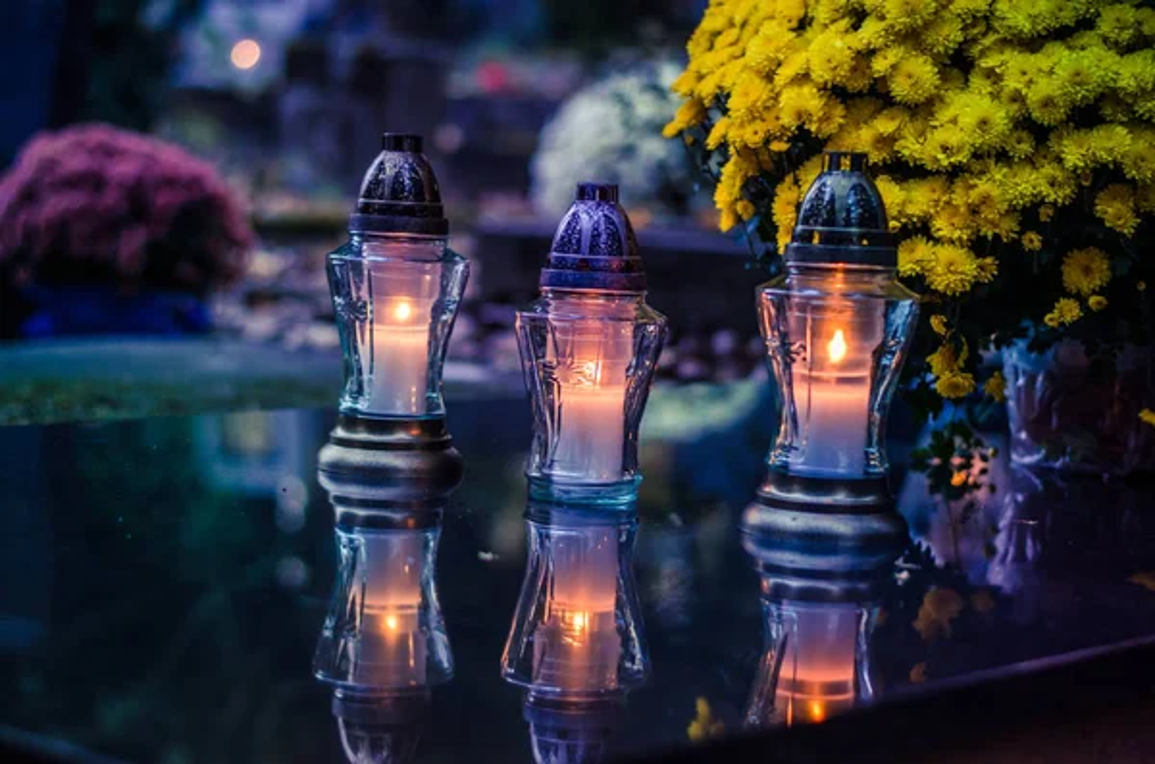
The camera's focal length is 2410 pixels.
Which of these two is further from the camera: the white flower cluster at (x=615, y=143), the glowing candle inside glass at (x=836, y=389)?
white flower cluster

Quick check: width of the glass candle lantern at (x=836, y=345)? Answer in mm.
85

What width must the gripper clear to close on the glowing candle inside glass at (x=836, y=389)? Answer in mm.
46

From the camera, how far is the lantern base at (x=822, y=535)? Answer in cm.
145.2

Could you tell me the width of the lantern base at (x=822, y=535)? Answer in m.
0.100

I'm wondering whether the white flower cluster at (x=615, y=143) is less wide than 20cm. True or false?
false

